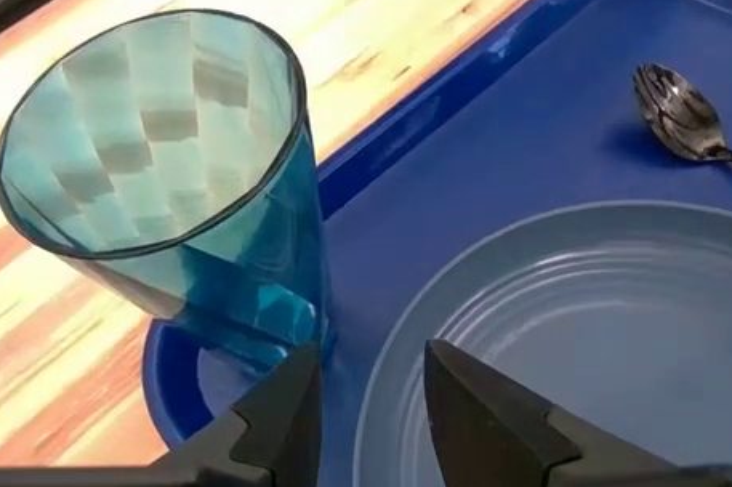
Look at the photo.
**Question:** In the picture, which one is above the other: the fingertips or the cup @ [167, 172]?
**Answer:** the cup @ [167, 172]

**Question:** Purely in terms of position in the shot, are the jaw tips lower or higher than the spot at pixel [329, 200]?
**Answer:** lower

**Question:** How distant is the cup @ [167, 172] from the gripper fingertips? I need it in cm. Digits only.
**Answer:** 12.9

